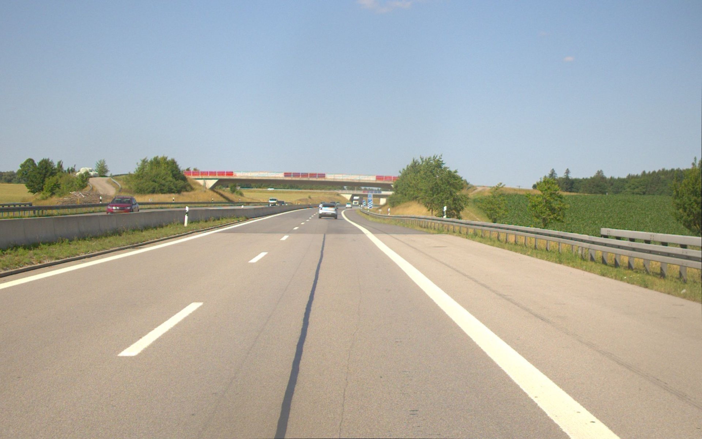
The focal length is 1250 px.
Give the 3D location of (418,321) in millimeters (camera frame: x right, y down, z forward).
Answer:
(862, 1299, 15355)

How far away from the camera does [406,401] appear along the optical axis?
934 centimetres

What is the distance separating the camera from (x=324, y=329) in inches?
569

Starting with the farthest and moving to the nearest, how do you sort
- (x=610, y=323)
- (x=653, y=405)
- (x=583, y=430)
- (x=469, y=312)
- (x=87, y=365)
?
1. (x=469, y=312)
2. (x=610, y=323)
3. (x=87, y=365)
4. (x=653, y=405)
5. (x=583, y=430)

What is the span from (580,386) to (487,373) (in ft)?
3.65

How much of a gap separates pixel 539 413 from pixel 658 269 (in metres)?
17.4

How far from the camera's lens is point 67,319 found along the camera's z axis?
1540 cm

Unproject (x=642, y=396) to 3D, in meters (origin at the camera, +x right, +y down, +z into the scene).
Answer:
(2.28, 1.40, 9.73)

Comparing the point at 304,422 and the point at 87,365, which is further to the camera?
the point at 87,365

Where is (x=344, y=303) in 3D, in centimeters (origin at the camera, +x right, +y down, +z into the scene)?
(-6, 126, 1790)

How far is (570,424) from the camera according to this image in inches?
348

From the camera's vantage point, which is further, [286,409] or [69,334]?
[69,334]

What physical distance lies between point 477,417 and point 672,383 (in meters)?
2.46

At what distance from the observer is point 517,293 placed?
19813 millimetres

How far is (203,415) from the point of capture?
880cm

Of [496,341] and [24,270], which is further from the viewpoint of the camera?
[24,270]

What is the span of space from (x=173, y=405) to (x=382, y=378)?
213 centimetres

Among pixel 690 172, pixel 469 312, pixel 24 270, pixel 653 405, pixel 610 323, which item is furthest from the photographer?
pixel 690 172

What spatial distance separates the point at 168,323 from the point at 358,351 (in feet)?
11.0

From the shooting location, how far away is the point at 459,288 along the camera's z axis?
69.1ft

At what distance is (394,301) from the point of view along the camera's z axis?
18.5m

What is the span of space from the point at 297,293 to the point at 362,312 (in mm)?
3127

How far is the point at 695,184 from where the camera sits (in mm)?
77836
